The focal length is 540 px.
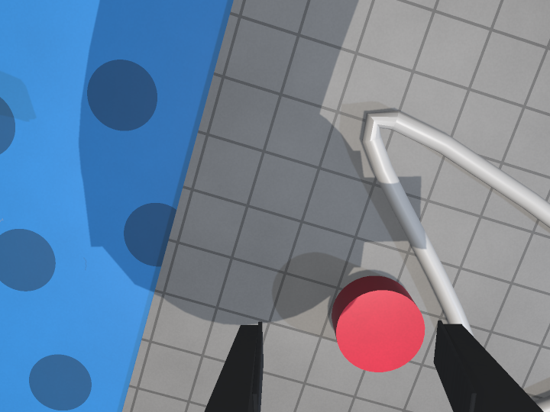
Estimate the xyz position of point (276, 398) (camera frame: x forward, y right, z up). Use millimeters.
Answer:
(214, 1, -76)

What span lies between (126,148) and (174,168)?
1.8 cm

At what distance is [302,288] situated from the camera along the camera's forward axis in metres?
0.204

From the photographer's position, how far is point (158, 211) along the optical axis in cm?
19.9

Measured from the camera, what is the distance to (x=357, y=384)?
0.699ft

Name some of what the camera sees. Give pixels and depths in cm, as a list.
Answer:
- cap [377, 324]: 19.1 cm

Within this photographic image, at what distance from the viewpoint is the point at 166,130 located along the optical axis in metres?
0.192

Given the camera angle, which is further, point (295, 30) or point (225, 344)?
point (225, 344)

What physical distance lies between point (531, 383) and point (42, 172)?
203 millimetres

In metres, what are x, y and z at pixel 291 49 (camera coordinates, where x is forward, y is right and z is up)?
(0.185, 0.006, 0.054)

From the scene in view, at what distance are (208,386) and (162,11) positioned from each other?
141 mm

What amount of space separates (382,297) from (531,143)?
7.6 cm

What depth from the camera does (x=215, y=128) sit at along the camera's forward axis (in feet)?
0.627

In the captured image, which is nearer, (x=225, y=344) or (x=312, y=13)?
(x=312, y=13)

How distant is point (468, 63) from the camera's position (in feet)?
0.613

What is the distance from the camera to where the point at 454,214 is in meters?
0.198

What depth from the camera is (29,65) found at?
0.187 meters
